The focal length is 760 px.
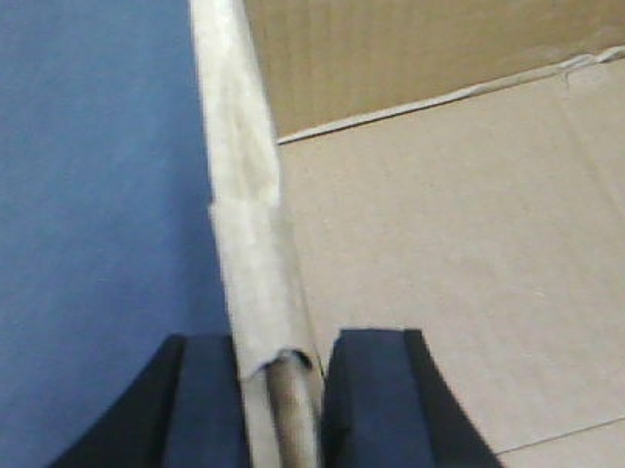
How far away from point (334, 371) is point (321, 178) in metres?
0.23

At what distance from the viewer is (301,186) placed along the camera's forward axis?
32.9 centimetres

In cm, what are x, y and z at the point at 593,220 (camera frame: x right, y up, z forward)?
(11.1, 0.6, 31.0)

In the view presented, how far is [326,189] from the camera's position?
0.33 meters

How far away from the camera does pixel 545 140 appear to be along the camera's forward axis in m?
0.33

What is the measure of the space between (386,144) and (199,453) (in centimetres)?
25.6

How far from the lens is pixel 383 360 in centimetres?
9.9

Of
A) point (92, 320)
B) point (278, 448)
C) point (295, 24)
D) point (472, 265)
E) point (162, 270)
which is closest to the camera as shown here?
point (278, 448)

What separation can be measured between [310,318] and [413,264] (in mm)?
46

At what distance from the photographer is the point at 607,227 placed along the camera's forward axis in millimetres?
308

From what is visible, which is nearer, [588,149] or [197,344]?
[197,344]

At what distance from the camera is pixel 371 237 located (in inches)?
12.25

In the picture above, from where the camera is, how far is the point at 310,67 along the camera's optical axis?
298 mm

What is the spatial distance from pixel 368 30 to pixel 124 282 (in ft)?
0.75

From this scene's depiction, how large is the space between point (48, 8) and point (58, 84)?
90 mm

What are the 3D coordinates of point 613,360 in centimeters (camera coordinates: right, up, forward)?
(10.7, -4.5, 28.6)

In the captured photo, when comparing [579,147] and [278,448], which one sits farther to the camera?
[579,147]

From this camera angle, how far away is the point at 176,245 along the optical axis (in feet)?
1.28

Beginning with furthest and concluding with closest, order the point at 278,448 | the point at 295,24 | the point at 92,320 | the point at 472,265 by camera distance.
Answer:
the point at 92,320 > the point at 472,265 > the point at 295,24 > the point at 278,448

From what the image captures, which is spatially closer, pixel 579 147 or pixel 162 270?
pixel 579 147

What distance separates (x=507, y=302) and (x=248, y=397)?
8.58 inches

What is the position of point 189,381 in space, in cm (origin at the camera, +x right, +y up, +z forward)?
(-1.5, -1.8, 9.7)

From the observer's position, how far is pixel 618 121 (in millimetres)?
328
